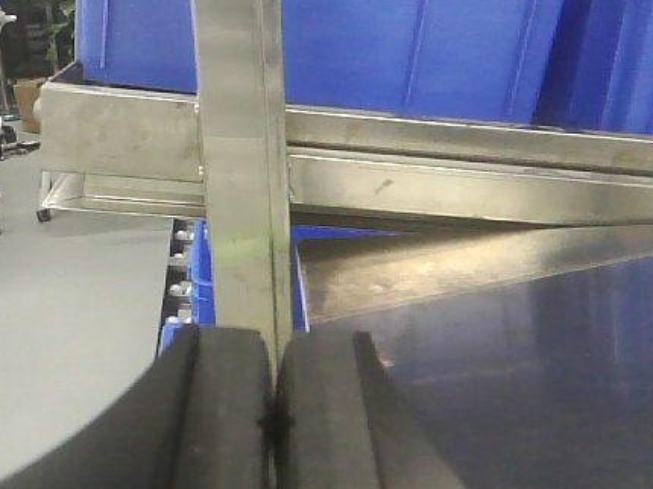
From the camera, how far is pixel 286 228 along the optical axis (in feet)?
1.91

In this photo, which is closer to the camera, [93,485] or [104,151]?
[93,485]

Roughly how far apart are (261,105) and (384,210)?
13.1 centimetres

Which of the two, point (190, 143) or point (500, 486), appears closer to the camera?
point (500, 486)

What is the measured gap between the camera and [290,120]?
0.60 metres

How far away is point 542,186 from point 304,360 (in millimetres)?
549

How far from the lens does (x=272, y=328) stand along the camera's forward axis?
1.994ft

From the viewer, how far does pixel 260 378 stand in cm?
10.2

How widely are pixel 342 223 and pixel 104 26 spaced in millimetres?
279

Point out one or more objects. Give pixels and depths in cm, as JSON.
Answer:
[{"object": "steel upright post", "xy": [236, 99], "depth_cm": 53.5}]

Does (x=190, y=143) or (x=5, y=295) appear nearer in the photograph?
(x=190, y=143)

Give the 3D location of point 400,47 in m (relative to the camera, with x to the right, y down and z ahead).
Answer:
(0.068, -0.183, 0.701)

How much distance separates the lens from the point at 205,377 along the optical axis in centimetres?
9.9

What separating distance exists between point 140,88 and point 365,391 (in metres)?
0.64

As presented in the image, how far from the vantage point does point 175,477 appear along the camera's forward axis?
7.8cm

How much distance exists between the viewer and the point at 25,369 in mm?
1889

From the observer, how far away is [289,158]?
0.57m

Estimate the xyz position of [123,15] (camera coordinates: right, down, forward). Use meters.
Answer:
(-0.182, -0.206, 0.659)
